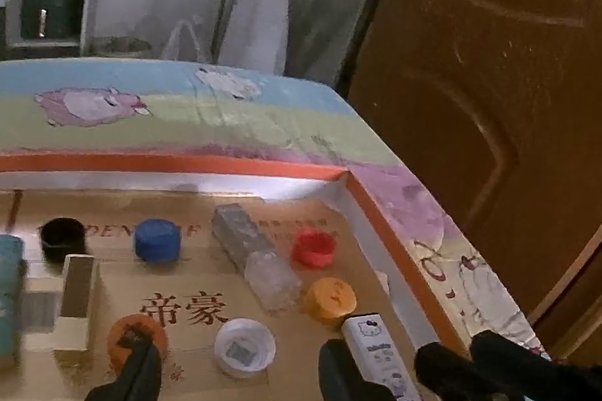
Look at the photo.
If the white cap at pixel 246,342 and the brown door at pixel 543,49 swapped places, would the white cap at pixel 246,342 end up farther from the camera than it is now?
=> yes
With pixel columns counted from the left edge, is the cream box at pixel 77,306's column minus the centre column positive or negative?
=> negative
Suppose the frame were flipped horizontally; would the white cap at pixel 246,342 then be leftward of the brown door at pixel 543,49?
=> no
